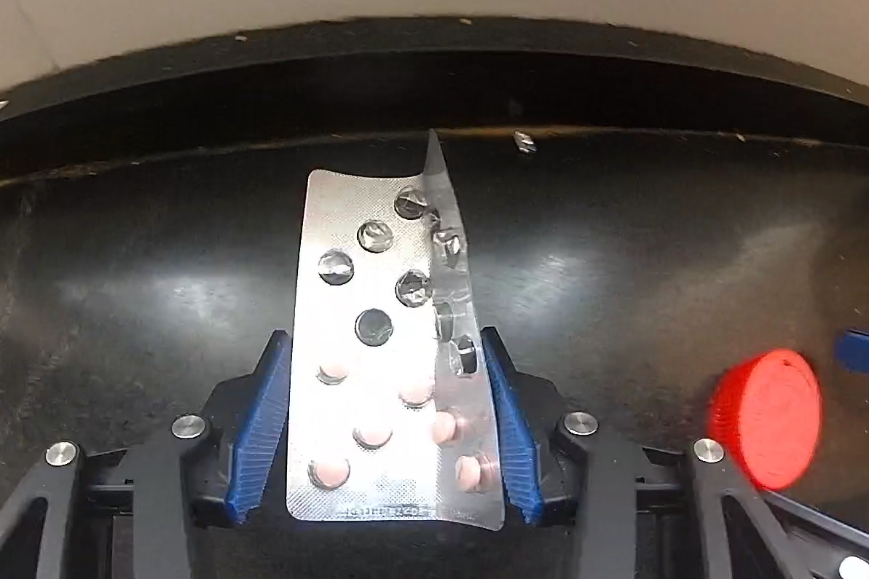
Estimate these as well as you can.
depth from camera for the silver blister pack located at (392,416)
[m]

0.118 m

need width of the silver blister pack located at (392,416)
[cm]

5.3 cm

